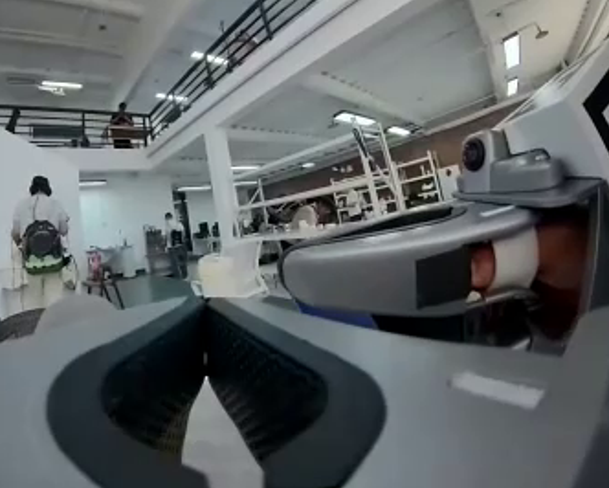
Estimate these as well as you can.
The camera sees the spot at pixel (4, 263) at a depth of 208 centimetres.
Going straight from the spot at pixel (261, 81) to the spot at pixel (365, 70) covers 152 centimetres.
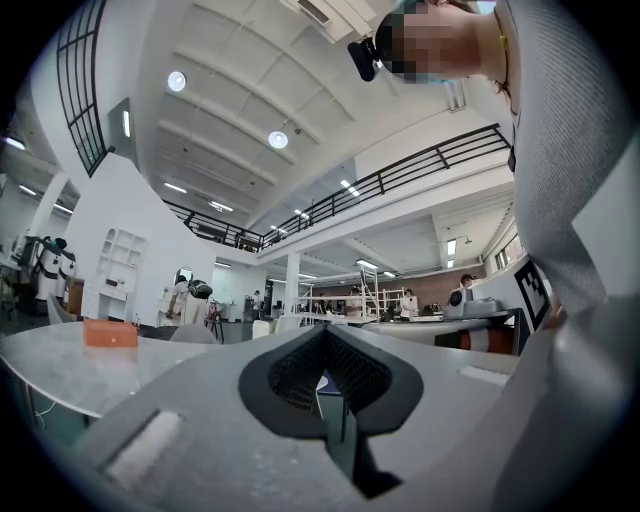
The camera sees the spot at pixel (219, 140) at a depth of 425 centimetres.
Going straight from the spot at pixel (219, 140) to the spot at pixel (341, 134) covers 448 centimetres.
